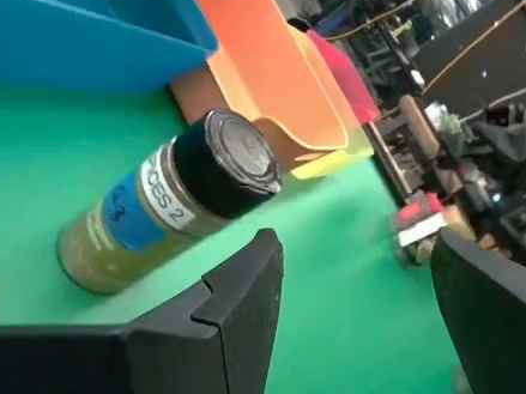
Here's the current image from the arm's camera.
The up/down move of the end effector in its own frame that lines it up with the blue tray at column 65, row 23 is 6.4 centimeters up.
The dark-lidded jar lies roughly 8.7 centimeters from the fingertips.
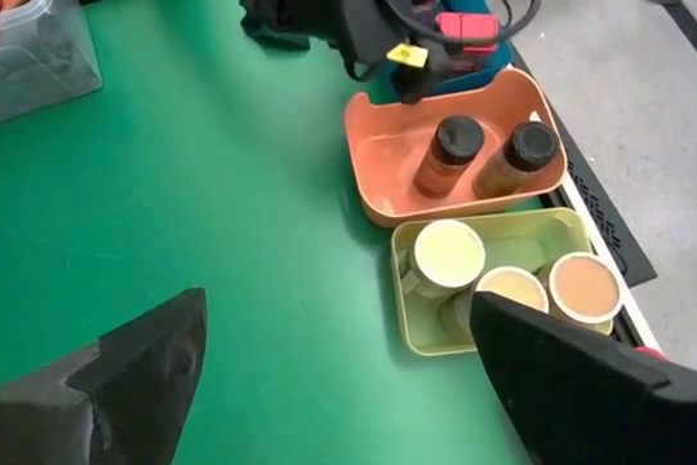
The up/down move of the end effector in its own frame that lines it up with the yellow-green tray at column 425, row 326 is 19.1 centimeters down.
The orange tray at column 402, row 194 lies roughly 39.6 centimeters from the fingertips.
